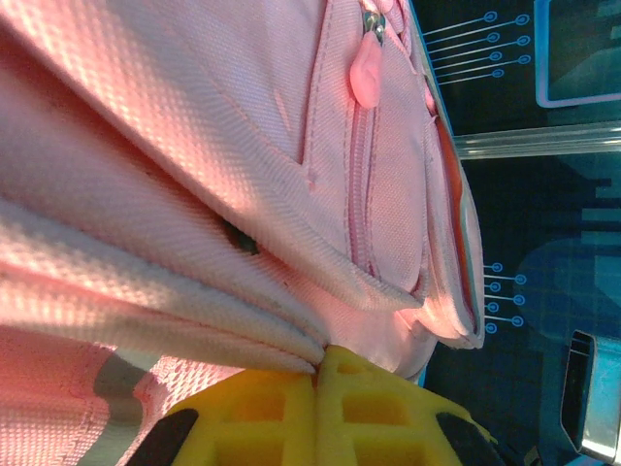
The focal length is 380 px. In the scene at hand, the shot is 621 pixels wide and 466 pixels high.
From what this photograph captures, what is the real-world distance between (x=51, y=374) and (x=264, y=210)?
49 mm

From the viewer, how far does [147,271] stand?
0.06m

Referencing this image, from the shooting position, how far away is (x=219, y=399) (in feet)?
0.22

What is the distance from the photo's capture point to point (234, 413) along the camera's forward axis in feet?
0.22

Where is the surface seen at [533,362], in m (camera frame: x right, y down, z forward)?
(0.356, 0.208, 0.597)

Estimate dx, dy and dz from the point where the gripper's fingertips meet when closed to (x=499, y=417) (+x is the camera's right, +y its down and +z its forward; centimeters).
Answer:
(29.6, 25.8, 49.6)

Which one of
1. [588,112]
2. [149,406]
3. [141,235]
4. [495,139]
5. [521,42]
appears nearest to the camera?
[141,235]

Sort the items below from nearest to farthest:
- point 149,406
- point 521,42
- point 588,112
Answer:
point 149,406 → point 521,42 → point 588,112

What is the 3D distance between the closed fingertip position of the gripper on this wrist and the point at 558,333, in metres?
0.65

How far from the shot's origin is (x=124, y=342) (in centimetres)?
6.1

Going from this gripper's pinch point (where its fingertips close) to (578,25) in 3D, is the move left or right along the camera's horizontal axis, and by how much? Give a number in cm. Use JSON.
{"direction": "right", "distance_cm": 37.3}

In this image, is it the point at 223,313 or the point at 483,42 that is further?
the point at 483,42

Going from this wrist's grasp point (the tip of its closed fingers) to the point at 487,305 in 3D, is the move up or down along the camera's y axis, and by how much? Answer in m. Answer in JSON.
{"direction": "down", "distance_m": 0.094}

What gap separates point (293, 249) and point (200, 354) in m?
0.03

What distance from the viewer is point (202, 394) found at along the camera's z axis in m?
0.07

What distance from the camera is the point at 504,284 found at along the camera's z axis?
0.66 m

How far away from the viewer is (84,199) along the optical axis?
2.20 inches

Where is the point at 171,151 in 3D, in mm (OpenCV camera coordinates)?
(-23, -13, 63)

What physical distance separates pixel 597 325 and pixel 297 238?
67.8 centimetres

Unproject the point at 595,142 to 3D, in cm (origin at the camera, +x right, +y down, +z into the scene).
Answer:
(50.7, -16.1, 66.5)

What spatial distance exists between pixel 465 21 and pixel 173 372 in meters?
0.64

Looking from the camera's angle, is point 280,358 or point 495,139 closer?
point 280,358

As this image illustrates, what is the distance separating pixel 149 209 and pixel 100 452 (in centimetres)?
5.7

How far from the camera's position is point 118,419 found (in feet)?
0.26

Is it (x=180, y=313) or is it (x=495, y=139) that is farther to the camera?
(x=495, y=139)

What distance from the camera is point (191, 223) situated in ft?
0.23
